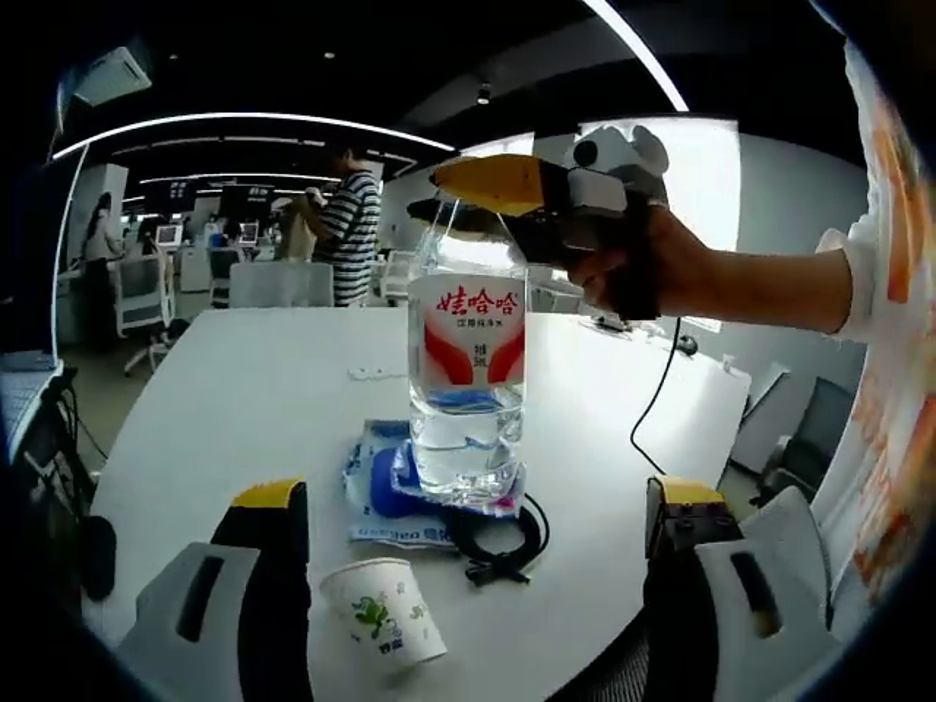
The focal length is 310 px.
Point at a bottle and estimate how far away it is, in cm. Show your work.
Pixel: (470, 269)
Edge pixels: (410, 353), (524, 353)
Size in the image = 524 - 410 = 114 px
Real size ≈ 5.0 cm
Depth = focal length × real size / size in the image = 310 × 5.0 / 114 = 13.6 cm
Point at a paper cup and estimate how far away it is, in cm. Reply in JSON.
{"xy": [375, 598], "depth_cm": 13.9}
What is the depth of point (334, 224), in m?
1.297
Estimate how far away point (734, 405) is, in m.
0.760
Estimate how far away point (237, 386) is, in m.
0.423
